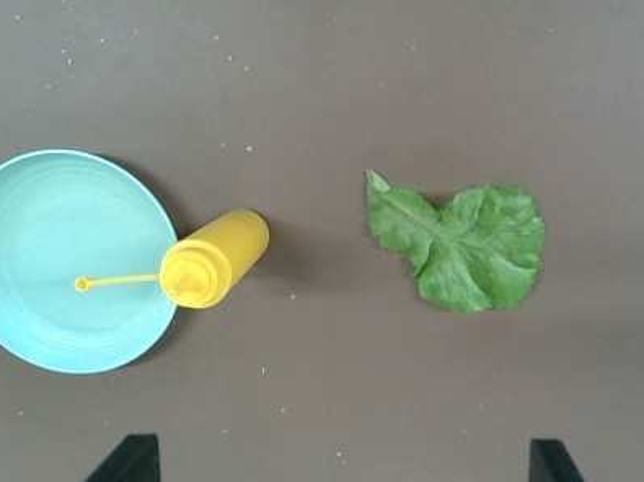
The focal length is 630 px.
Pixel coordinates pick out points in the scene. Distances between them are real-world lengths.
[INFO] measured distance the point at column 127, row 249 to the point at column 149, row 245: 2.1cm
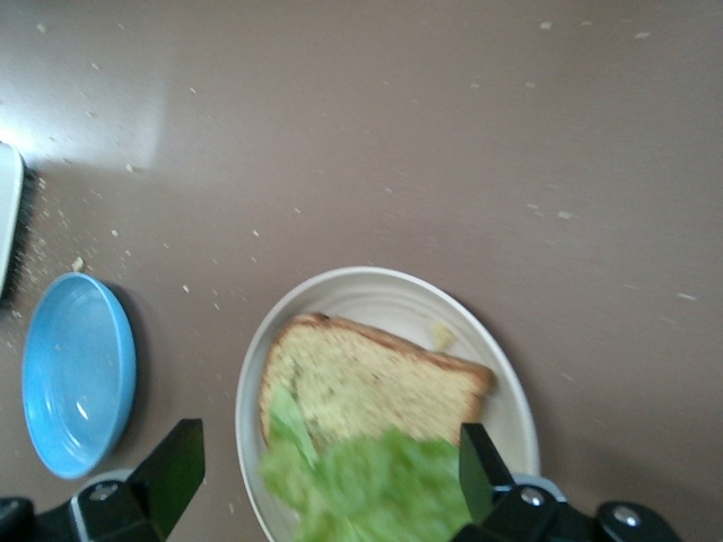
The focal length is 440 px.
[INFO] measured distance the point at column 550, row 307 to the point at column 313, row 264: 16.2cm
